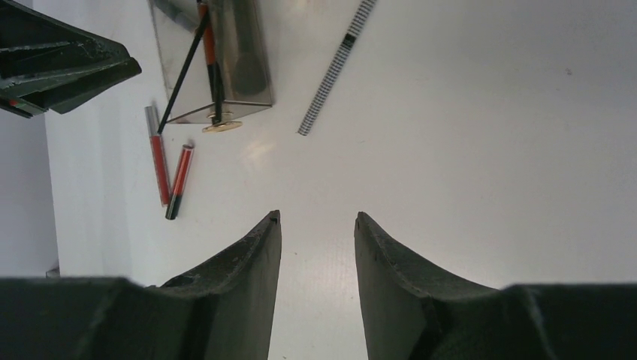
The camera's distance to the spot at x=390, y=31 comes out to 25.1 cm.
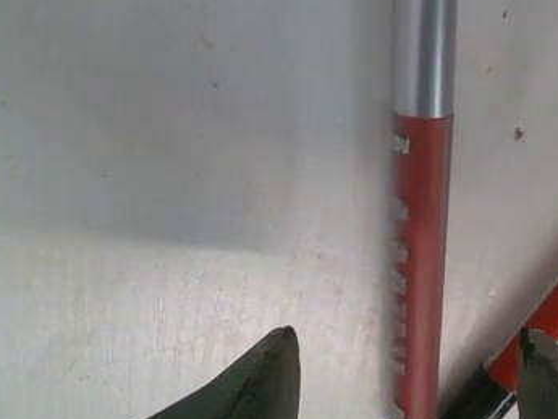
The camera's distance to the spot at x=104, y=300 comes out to 17.1 cm.
